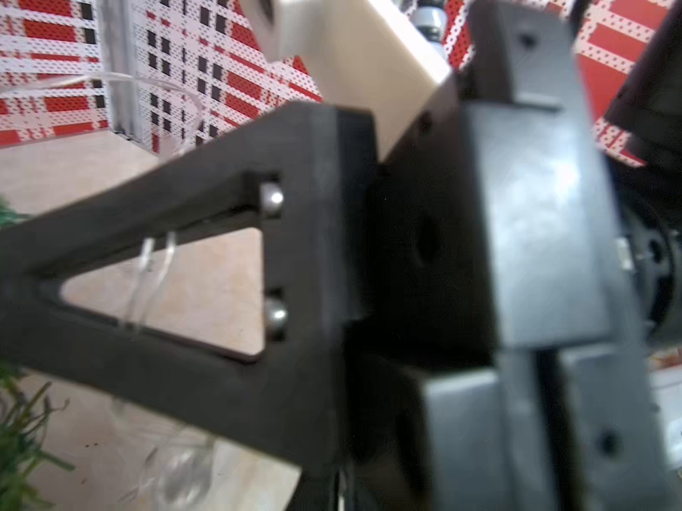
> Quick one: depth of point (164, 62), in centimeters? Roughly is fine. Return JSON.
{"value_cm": 53}
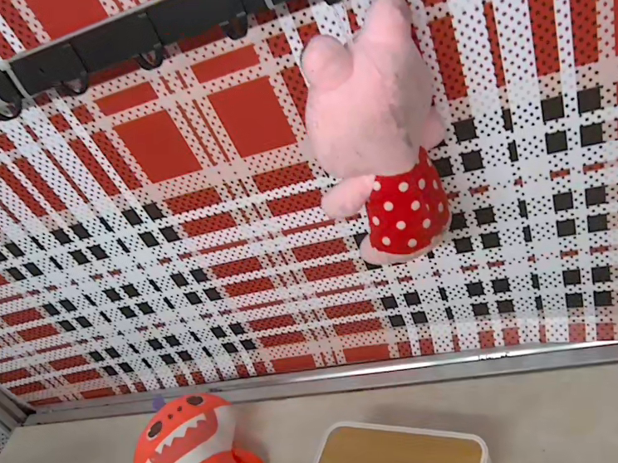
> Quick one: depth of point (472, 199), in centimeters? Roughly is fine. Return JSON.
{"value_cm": 58}
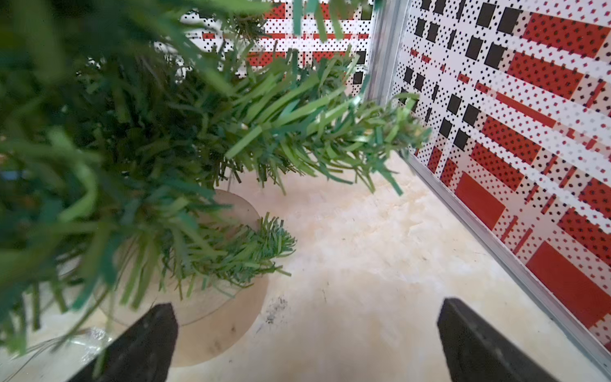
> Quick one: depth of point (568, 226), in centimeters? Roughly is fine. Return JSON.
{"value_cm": 27}
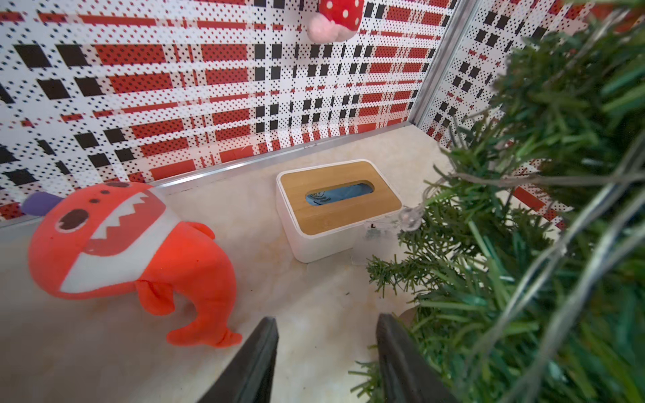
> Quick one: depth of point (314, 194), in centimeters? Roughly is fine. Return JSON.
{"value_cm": 34}
